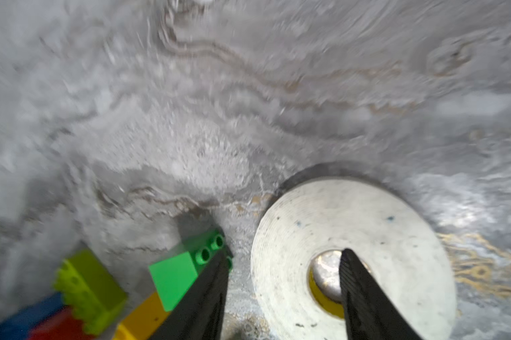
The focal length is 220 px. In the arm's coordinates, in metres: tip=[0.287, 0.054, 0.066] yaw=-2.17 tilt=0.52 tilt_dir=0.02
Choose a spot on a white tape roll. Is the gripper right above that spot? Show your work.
White tape roll: at (355, 217)
Spot straight below the gripper: (310, 220)
Error right in the picture: about 0.026 m
Error up in the picture: about 0.006 m
Picture right, in the arm's axes = (cos(yaw), sin(yaw)) = (cos(-2.17), sin(-2.17)) = (-0.564, -0.826)
Picture up, in the arm's axes = (-sin(yaw), cos(yaw)) = (0.826, -0.564)
Move = error right * picture right + error up * picture up = 0.026 * (-0.564, -0.826) + 0.006 * (0.826, -0.564) = (-0.010, -0.025) m
Goal = tip + move = (0.287, 0.054) + (-0.010, -0.025) = (0.277, 0.029) m
Distance to move = sqrt((-0.010)^2 + (-0.025)^2) = 0.027 m
Lined up (within 0.02 m)? 0.027 >= 0.02, so no
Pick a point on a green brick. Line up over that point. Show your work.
Green brick: at (180, 269)
Spot straight below the gripper: (310, 220)
Error right in the picture: about -0.083 m
Error up in the picture: about -0.033 m
Picture right, in the arm's axes = (cos(yaw), sin(yaw)) = (cos(-2.17), sin(-2.17)) = (-0.564, -0.826)
Picture up, in the arm's axes = (-sin(yaw), cos(yaw)) = (0.826, -0.564)
Move = error right * picture right + error up * picture up = -0.083 * (-0.564, -0.826) + (-0.033) * (0.826, -0.564) = (0.020, 0.087) m
Goal = tip + move = (0.287, 0.054) + (0.020, 0.087) = (0.307, 0.141) m
Distance to move = sqrt(0.020^2 + 0.087^2) = 0.089 m
Lined up before the move (within 0.02 m)? 0.089 >= 0.02, so no
